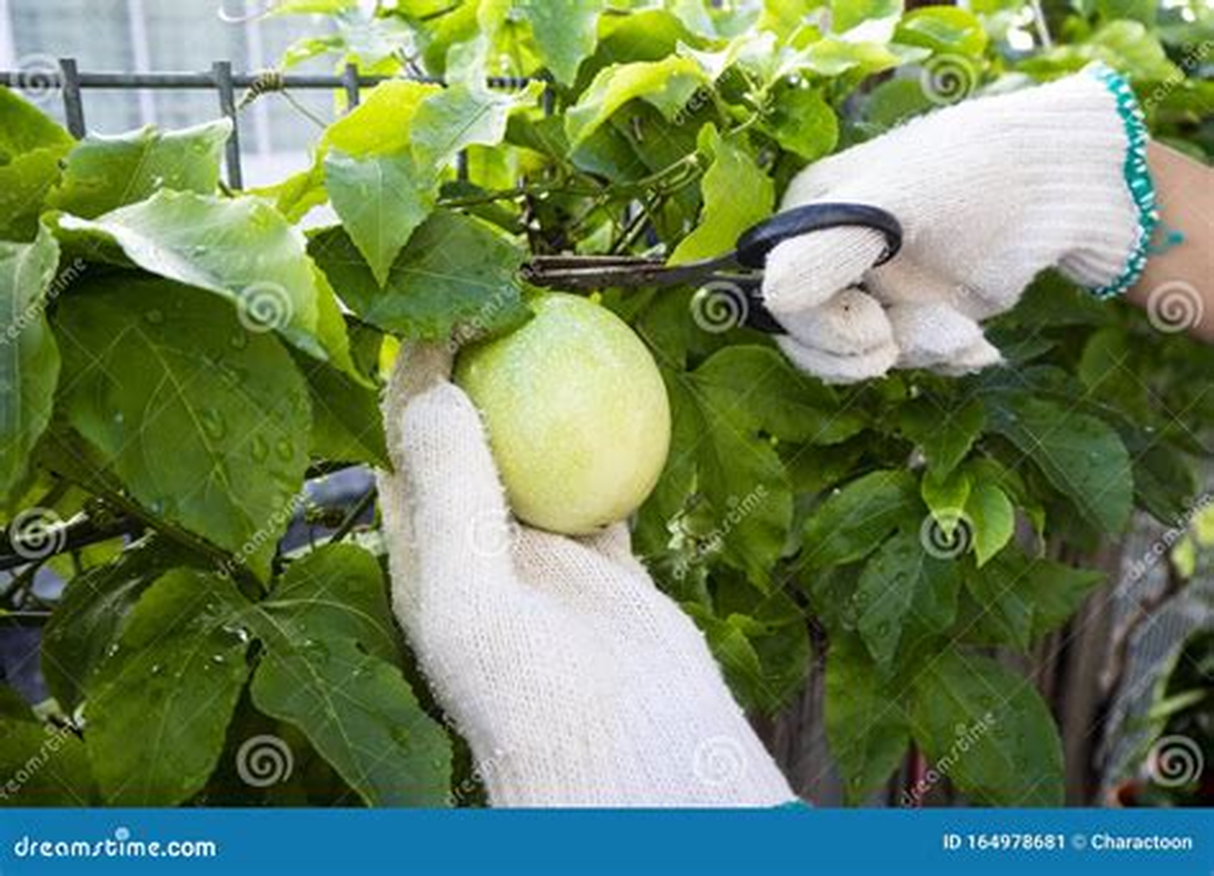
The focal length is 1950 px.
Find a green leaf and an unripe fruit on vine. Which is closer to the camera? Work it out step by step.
Green leaf: pixel (188, 408), depth ≈ 54.2 cm
Unripe fruit on vine: pixel (572, 416), depth ≈ 61.4 cm
Compare the depths: 54.2 < 61.4
Closer to the camera: green leaf
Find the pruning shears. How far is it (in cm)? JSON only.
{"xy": [720, 267], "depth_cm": 66.0}
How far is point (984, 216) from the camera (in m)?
0.683
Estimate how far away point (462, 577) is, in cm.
60.9
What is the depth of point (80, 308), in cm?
54.0
